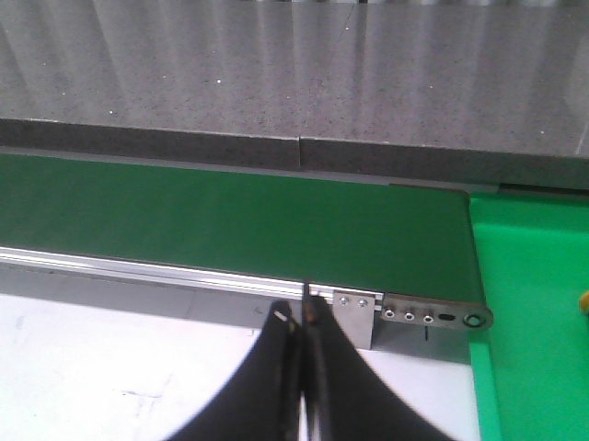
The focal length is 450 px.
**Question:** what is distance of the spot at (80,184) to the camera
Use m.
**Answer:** 0.487 meters

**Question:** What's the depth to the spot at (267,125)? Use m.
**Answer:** 0.535 meters

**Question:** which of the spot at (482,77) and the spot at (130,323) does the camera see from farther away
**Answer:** the spot at (482,77)

